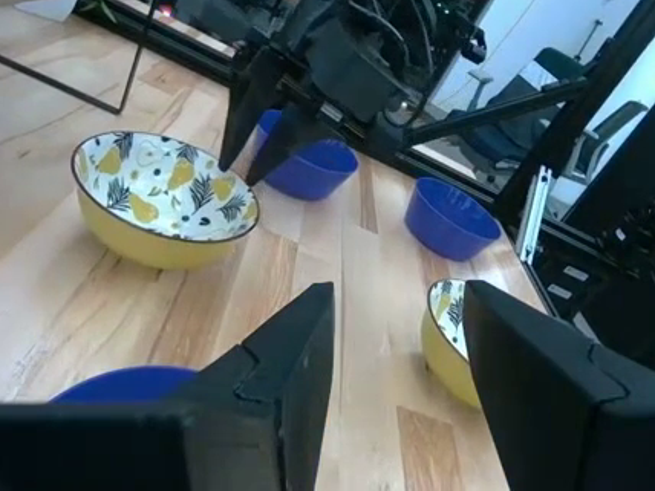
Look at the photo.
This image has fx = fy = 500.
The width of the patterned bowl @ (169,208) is 11 centimeters.
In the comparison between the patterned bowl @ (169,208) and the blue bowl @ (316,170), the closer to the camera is the patterned bowl.
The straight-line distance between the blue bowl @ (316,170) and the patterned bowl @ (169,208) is 17 centimeters.
